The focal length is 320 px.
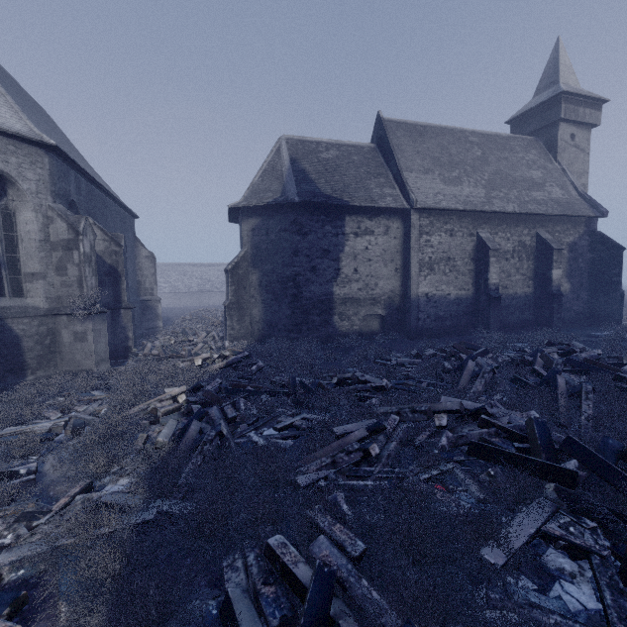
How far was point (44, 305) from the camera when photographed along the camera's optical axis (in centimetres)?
1007

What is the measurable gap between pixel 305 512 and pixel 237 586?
3.12 feet

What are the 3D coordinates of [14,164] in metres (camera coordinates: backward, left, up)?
(-9.36, 8.82, 4.38)

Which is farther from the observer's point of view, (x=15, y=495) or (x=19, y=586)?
(x=15, y=495)

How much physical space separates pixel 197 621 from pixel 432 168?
20.7 meters

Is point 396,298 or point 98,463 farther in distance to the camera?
point 396,298

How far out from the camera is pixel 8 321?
922 cm

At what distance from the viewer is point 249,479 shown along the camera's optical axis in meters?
4.30

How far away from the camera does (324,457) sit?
4798mm

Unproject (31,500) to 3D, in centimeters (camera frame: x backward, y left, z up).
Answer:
(-413, 368, -244)

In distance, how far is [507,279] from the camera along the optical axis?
1848cm

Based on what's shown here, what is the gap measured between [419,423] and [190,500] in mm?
4183

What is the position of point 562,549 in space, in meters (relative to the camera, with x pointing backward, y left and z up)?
(-3.38, -2.65, -2.52)

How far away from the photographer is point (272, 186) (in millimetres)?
16308

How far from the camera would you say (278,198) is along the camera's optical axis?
50.3 feet

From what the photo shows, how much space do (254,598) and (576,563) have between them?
324cm

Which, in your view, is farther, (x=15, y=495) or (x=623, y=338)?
(x=623, y=338)

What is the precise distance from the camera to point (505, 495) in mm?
4041

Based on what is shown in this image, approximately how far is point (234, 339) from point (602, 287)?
2264 centimetres

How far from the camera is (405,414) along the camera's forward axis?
610 centimetres

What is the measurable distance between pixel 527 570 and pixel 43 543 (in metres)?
5.09

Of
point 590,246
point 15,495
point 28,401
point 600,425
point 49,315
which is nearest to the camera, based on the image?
point 15,495

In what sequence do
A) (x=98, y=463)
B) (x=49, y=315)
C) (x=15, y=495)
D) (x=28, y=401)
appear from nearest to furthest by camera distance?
(x=15, y=495), (x=98, y=463), (x=28, y=401), (x=49, y=315)
